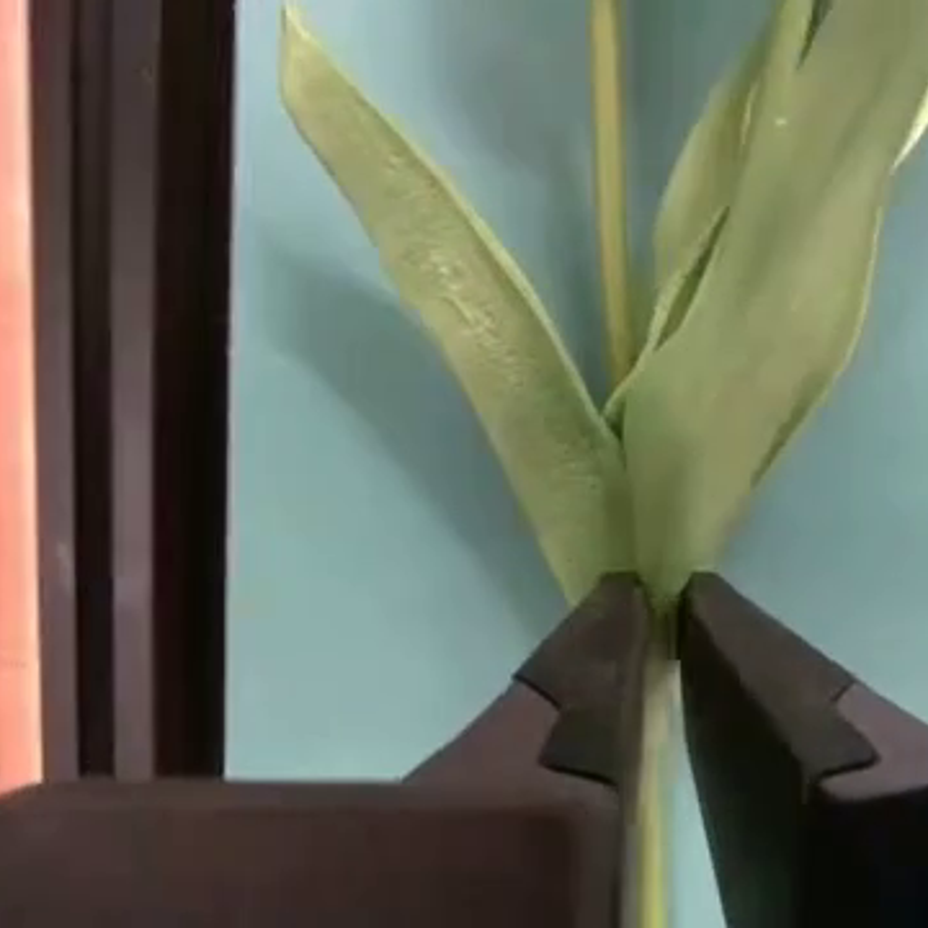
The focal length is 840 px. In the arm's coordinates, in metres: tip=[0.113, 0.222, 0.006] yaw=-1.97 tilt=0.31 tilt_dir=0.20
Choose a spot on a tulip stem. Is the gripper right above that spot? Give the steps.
Tulip stem: pixel (612, 155)
Spot straight below the gripper: (677, 590)
Error right in the image ≈ -0.007 m
Error up in the image ≈ 0.060 m
Image right, in the arm's axes = (cos(yaw), sin(yaw)) = (cos(-1.97), sin(-1.97)) = (-0.389, -0.921)
Image up, in the arm's axes = (-sin(yaw), cos(yaw)) = (0.921, -0.389)
Move = error right * image right + error up * image up = -0.007 * (-0.389, -0.921) + 0.060 * (0.921, -0.389) = (0.058, -0.017) m
Goal = tip + move = (0.113, 0.222) + (0.058, -0.017) = (0.171, 0.205) m
Length of the move = sqrt(0.058^2 + (-0.017)^2) = 0.060 m
Lined up (within 0.02 m)? 0.060 >= 0.02, so no
